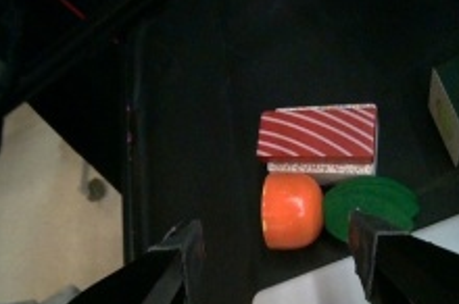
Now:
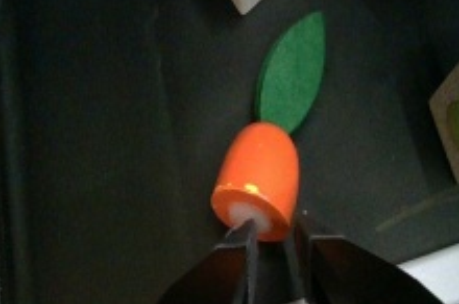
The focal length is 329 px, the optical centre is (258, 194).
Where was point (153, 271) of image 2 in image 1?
[225, 251]
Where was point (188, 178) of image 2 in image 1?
[248, 186]
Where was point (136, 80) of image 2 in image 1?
[216, 126]
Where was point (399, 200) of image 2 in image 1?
[404, 186]
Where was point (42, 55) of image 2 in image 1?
[161, 120]
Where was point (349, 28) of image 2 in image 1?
[363, 63]
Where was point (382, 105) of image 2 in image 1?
[390, 115]
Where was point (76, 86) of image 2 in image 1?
[179, 136]
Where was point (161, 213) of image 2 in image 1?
[231, 212]
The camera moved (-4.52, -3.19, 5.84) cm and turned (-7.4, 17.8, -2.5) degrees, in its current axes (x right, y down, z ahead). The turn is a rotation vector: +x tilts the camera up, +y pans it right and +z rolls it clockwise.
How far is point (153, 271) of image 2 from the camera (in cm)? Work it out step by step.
Same point in image 1: (225, 251)
Lens distortion: small, but non-square pixels can throw off triangulation
Depth by eye ~ 17.0 cm
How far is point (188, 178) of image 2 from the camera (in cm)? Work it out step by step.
Same point in image 1: (248, 186)
Lens distortion: small
Corrected for the turn = (248, 186) rotated by (7.4, -17.8, 2.5) degrees = (142, 138)
Parallax in x = 142 - 188 = -46 px
Pixels from centre = 142 - 258 = -116 px
Depth = (focal length * move right - pixels from centre * move ahead) / parallax = (329 * (-4.52) - (-116) * 5.84) / (-46) = (-1487.08 - (-677.44)) / (-46) = -809.64 / (-46) = 17.6 cm
